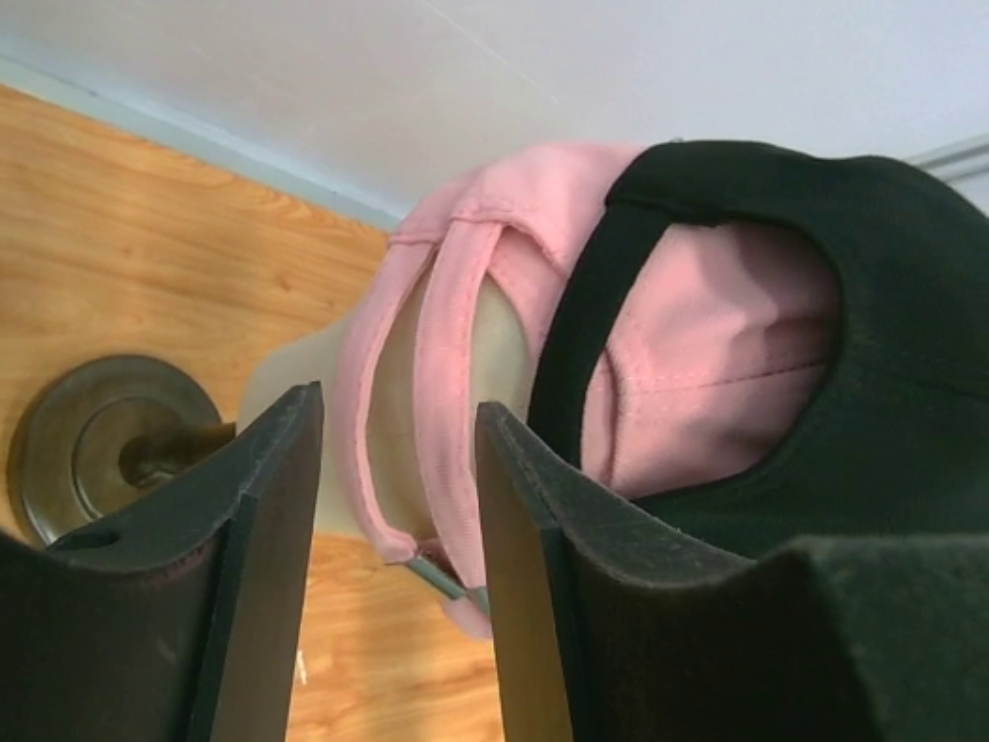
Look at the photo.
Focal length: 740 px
From which side should air be blown at the pink hat seen at (712, 363) to move it toward the photo's middle, left or right?
(1) left
(2) right
2
Which side edge of the image is the black fabric seen at (886, 451) not close to, left or right?
(1) right
(2) left
2
To centre the black fabric seen at (886, 451) in the photo, should the camera be panned right or left?
(1) left
(2) right
2
